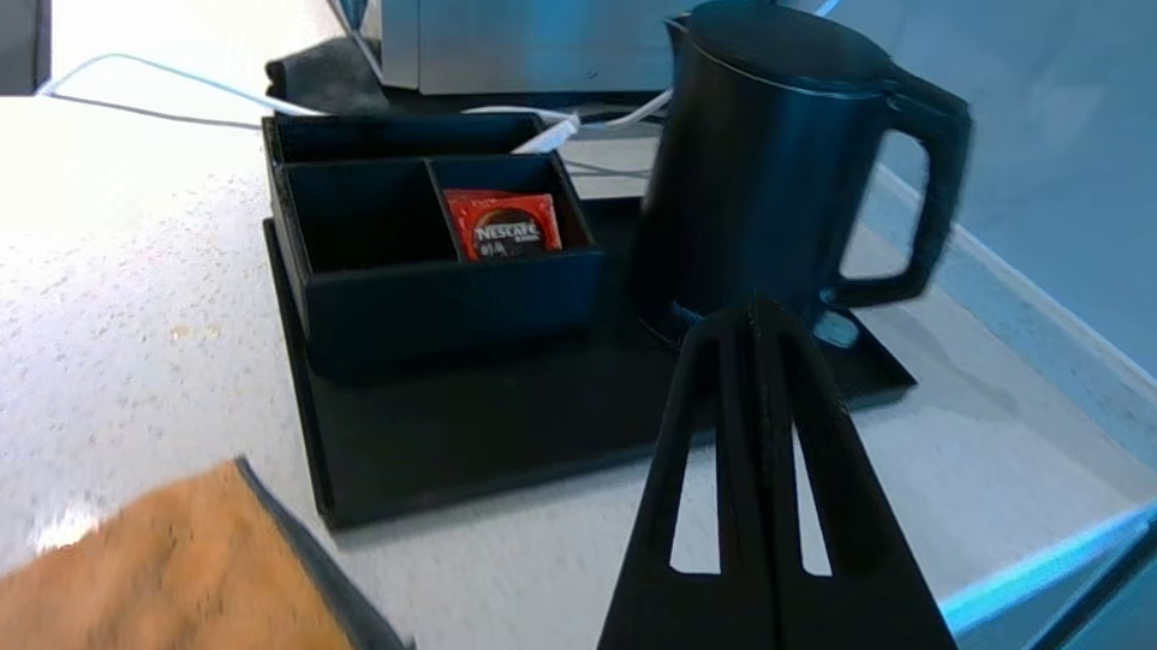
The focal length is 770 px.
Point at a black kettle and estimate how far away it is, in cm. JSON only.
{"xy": [770, 164], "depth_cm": 41.9}
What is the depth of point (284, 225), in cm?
39.2
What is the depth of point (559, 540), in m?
0.368
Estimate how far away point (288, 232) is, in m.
0.387
